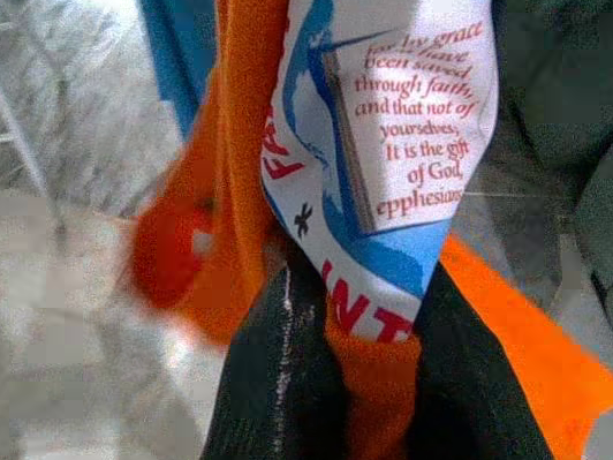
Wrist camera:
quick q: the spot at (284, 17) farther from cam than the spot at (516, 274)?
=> no
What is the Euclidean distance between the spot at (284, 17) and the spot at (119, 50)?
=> I'd say 120.0 centimetres.
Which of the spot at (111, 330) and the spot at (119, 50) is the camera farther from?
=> The spot at (119, 50) lies farther out.
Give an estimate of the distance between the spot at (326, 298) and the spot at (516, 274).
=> It's about 87.6 centimetres.
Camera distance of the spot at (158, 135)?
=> It's 98.9 centimetres away.
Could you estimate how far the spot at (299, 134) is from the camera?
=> Around 6.7 centimetres.
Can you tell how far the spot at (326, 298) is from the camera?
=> 6.6 centimetres, roughly.
